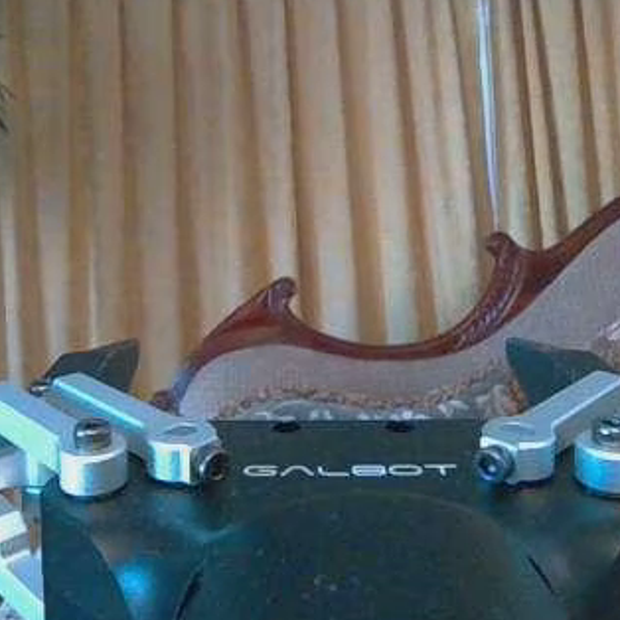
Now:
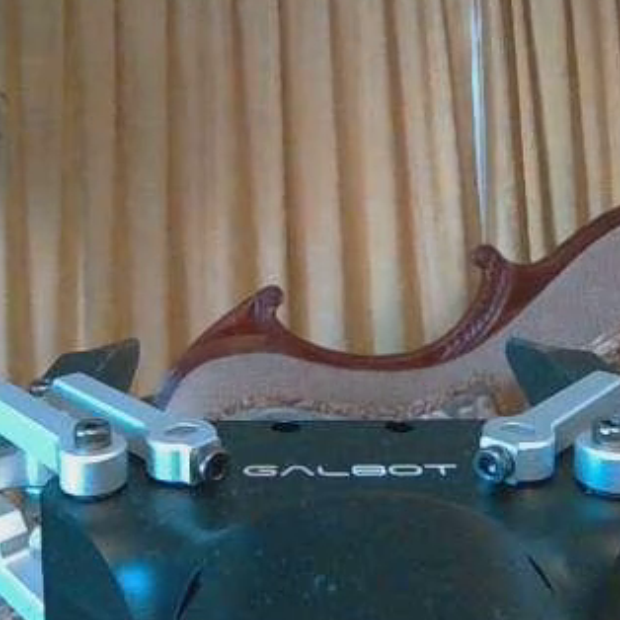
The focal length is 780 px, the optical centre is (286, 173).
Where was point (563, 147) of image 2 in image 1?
[574, 131]
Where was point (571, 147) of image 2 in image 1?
[582, 131]
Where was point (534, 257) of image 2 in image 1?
[547, 243]
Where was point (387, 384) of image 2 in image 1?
[403, 373]
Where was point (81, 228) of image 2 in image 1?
[91, 223]
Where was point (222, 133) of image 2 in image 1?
[230, 125]
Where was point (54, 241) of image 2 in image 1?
[64, 237]
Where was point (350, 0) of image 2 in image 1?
out of view
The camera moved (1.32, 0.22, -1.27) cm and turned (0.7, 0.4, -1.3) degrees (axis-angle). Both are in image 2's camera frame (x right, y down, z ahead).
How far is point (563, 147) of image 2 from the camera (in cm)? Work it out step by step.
Same point in image 1: (574, 131)
Lens distortion: small
Corrected for the turn = (574, 131) rotated by (-0.7, -0.4, 1.3) degrees = (568, 147)
Disparity in x = 568 - 563 = 5 px, too small to triangulate
Depth: about 257.5 cm
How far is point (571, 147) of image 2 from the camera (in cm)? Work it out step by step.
Same point in image 1: (582, 131)
Lens distortion: small
Corrected for the turn = (582, 131) rotated by (-0.7, -0.4, 1.3) degrees = (576, 147)
Disparity in x = 576 - 571 = 5 px, too small to triangulate
Depth: about 257.9 cm
